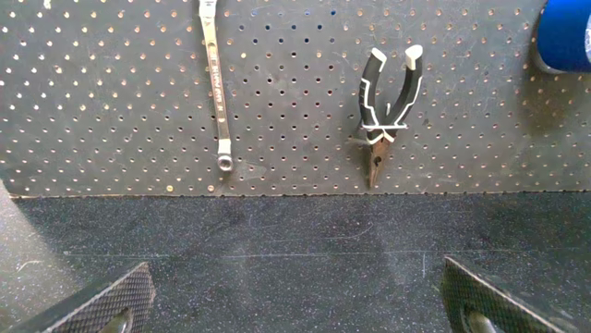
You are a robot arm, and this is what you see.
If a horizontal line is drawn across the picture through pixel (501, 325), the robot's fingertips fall above it.
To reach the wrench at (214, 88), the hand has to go left.
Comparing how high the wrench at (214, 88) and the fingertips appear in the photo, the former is higher.
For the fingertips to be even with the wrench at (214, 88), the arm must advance 0.24 metres.
